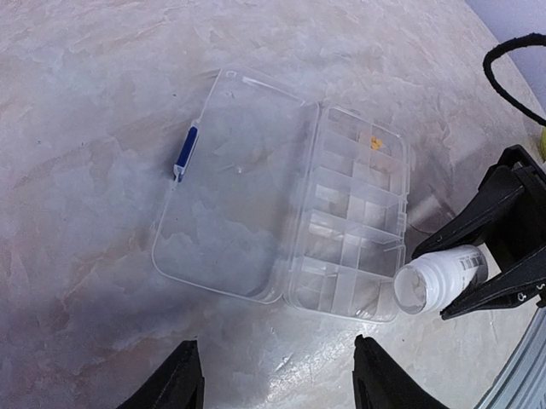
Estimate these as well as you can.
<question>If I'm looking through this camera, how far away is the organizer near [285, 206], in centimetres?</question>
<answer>Approximately 17.2 cm.</answer>
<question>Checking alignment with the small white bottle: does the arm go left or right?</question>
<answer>My answer: right.</answer>
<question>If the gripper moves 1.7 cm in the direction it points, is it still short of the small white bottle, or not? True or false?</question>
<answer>true</answer>
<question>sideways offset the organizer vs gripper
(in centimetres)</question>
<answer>It's 0.6 cm right.</answer>
